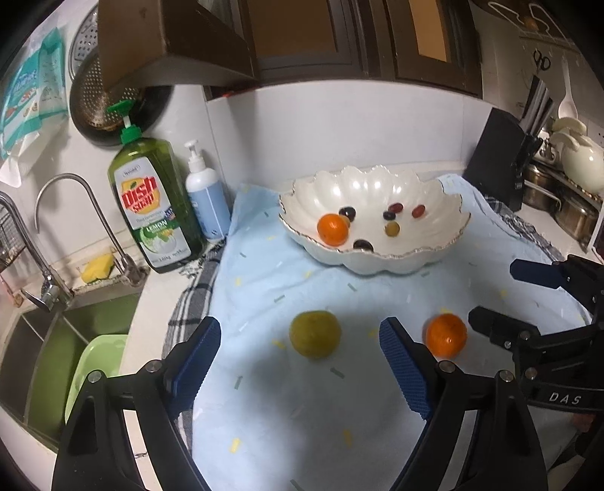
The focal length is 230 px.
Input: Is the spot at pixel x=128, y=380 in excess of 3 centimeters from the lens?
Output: Yes
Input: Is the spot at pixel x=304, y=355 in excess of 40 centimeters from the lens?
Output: No
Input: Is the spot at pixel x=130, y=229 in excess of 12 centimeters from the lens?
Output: Yes
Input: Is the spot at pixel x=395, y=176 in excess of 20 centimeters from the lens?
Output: Yes
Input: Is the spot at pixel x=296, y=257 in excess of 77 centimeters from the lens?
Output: No
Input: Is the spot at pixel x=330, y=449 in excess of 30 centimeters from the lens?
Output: No
